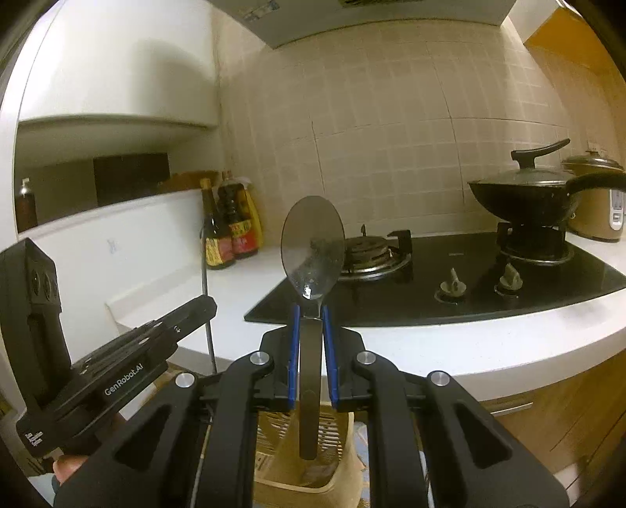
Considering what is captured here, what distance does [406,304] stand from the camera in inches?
12.32

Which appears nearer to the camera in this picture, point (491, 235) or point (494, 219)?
point (491, 235)

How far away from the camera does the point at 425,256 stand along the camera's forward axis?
48.5 centimetres

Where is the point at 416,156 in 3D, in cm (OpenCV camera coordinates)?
(31.9, -29.9, 64.1)

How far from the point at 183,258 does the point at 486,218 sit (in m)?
0.94

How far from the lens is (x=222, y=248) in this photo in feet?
2.17

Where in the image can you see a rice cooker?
(599,203)

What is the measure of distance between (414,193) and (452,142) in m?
0.21

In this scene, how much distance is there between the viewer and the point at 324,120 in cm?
69.5

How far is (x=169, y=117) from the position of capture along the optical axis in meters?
0.57

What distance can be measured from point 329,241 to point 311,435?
0.327ft

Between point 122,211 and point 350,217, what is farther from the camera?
point 350,217

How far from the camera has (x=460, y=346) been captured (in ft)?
0.69

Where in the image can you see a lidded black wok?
(524,195)

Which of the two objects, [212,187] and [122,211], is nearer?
[122,211]

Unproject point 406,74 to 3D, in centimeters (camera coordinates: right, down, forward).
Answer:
(30.0, -56.8, 56.0)

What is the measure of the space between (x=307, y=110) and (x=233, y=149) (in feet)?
1.05

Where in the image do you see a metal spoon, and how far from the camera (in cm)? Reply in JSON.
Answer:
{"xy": [313, 238], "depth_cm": 12.5}

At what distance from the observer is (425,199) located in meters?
0.67

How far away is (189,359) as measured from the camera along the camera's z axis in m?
0.30
